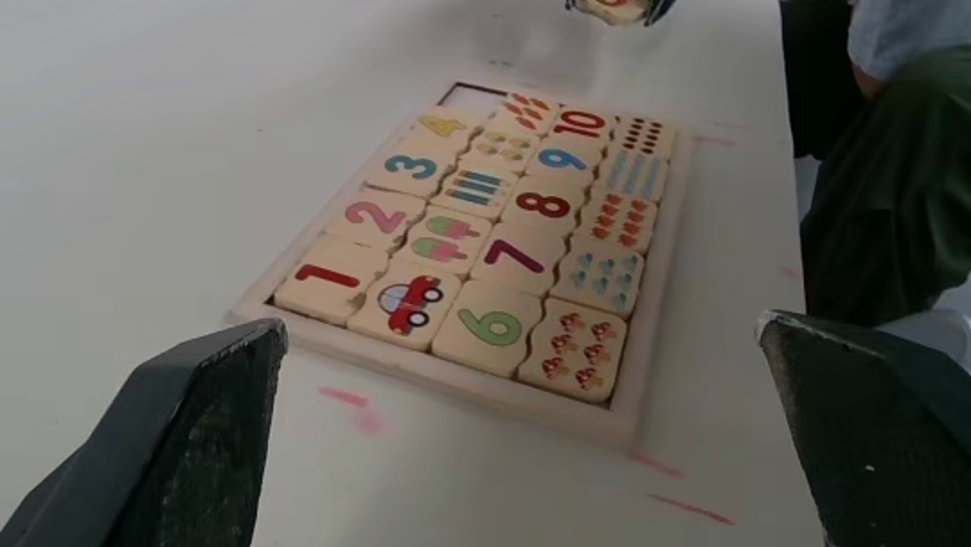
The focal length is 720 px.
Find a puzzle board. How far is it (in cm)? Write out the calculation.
Position in the image: (488, 265)
Edges: (341, 191), (662, 291)
Size in pixels = √((662 − 341)² + (291 − 191)²) = 336 px
Physical size ≈ 12.7 cm
Depth = focal length × physical size / size in pixels = 720 × 12.7 / 336 = 27.2 cm
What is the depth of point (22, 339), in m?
0.21
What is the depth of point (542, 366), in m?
0.22
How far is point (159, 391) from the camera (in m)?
0.07
